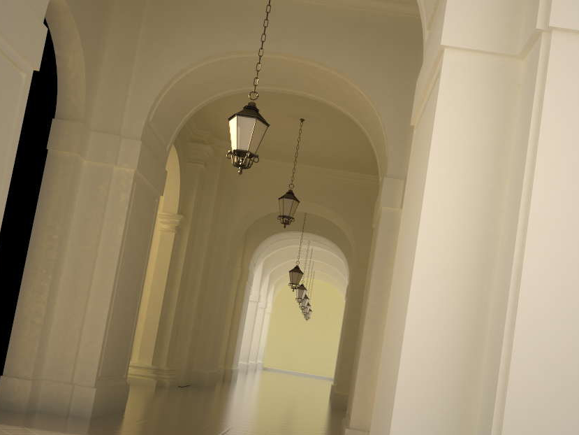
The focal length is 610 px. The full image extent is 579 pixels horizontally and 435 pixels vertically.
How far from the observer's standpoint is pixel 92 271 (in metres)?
8.72

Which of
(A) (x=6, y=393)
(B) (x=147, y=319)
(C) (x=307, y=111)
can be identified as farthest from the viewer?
(B) (x=147, y=319)

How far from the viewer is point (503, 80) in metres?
4.32

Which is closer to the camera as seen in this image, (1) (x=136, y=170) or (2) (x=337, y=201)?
(1) (x=136, y=170)

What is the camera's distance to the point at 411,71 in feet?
30.2

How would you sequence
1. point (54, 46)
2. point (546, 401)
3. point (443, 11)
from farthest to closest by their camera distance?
1. point (54, 46)
2. point (443, 11)
3. point (546, 401)

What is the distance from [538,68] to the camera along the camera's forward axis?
12.9 feet

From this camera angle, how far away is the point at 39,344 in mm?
8223

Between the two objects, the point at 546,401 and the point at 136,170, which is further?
the point at 136,170

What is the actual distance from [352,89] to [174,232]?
7396 millimetres

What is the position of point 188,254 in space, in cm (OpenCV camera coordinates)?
(-262, 96, 1598)

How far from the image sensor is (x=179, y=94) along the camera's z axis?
32.4ft

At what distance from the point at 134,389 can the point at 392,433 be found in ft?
34.6

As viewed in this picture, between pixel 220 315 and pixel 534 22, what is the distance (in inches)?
568

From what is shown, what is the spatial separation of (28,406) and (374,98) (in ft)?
21.0

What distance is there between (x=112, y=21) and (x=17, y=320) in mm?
4519

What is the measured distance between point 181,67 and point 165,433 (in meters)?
5.24

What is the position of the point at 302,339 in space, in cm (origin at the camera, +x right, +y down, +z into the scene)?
(88, 867, 4291)

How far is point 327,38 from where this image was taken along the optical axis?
30.8 ft

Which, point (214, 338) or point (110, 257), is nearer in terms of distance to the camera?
point (110, 257)

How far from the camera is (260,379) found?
25439mm

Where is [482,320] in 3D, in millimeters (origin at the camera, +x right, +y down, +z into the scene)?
(1279, 679, 3959)

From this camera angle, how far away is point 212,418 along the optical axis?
10.2 m
